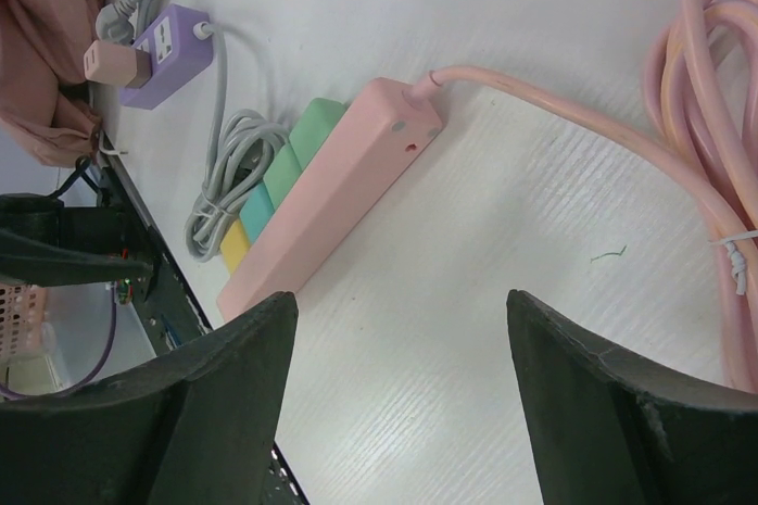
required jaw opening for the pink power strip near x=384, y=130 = 4.7 cm
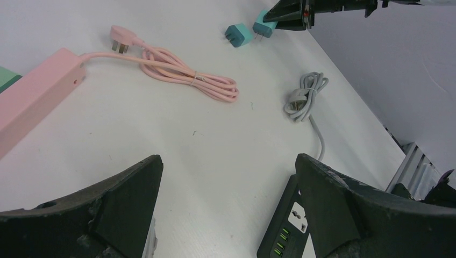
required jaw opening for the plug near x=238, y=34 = 4.9 cm
